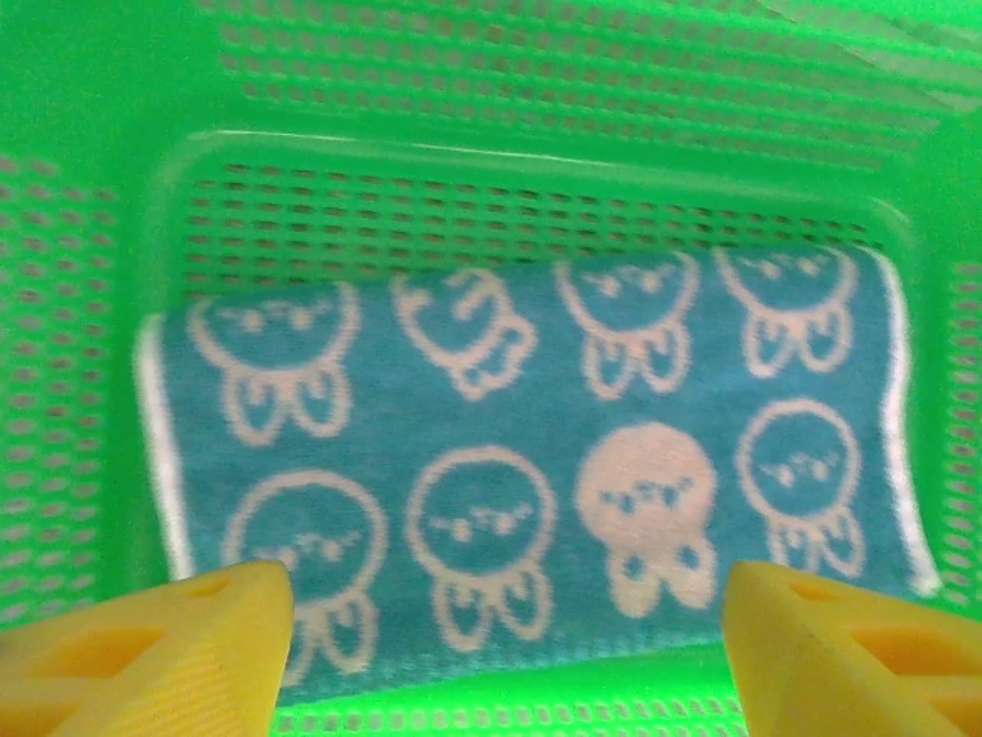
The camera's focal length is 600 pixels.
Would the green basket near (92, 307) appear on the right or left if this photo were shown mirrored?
Right
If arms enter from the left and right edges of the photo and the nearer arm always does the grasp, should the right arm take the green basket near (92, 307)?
No
